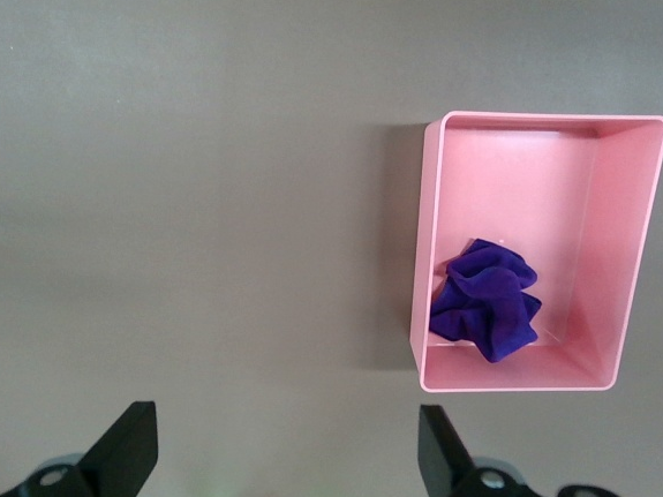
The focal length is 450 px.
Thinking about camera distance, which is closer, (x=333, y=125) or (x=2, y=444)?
(x=333, y=125)

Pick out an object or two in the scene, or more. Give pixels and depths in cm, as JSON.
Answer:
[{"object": "pink bin", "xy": [427, 262], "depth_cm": 51.2}, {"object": "purple cloth", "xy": [488, 313], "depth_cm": 58.3}]

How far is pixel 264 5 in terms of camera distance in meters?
0.508

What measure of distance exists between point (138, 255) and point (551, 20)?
0.583 m

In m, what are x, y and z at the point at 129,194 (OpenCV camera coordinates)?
(-0.253, -0.068, 0.551)

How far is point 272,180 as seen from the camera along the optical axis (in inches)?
21.94

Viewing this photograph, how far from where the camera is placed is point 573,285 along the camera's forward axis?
2.025 feet

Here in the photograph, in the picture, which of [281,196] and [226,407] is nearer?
[281,196]

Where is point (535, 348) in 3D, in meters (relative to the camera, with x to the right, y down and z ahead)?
(0.287, 0.141, 0.630)

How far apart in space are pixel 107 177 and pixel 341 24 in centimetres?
33.7

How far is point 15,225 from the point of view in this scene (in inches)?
21.78

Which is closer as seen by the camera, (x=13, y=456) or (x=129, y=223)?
(x=129, y=223)

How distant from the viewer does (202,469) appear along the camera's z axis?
2.165ft

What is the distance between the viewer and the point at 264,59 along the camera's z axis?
20.56 inches

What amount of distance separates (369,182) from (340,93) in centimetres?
11.3

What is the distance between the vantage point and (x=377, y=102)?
0.542m

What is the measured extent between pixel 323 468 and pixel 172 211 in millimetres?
439

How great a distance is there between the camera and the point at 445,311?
0.603 meters
